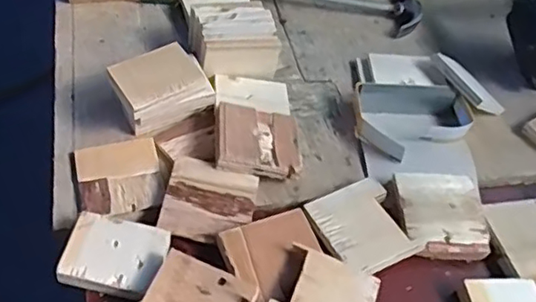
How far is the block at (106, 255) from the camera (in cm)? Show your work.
Edges: (65, 246), (160, 267)
True size ~ 9.1 cm
Size in pixels = sqrt((160 - 65)**2 + (267 - 246)**2) = 97 px
Focal length ~ 580 px
Distance from the camera = focal length * true size / size in pixels = 580 * 9.1 / 97 = 54.4 cm
